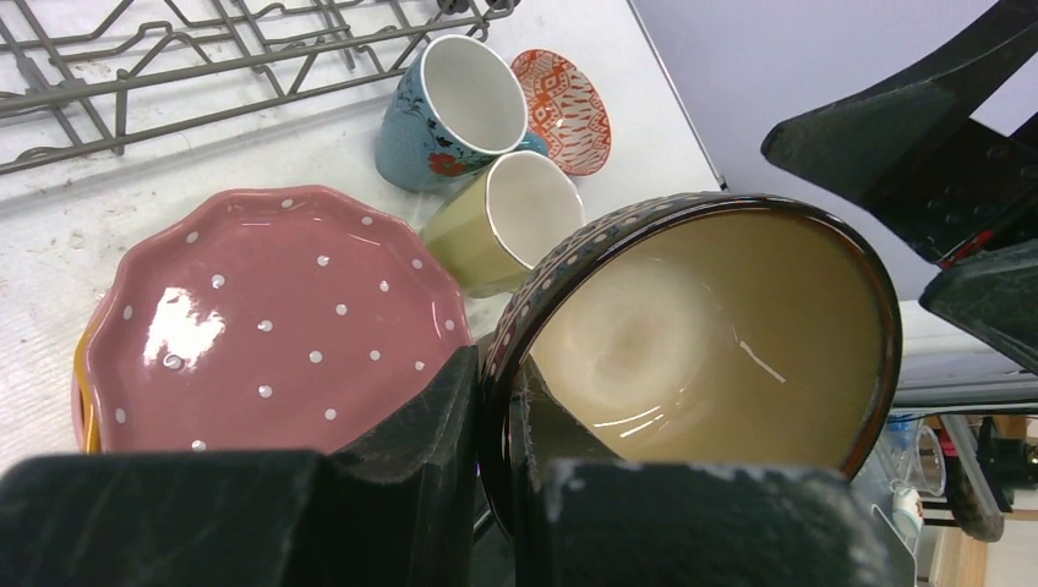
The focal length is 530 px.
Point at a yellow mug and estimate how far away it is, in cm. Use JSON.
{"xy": [509, 217], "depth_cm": 35.6}
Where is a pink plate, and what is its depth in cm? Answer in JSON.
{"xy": [283, 324], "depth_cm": 28.8}
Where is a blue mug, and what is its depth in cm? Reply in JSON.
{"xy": [430, 131], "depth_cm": 32.4}
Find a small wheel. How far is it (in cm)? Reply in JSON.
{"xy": [982, 526], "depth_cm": 129.5}
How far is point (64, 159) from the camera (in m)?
0.281
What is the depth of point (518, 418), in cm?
9.3
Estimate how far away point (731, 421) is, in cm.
16.8
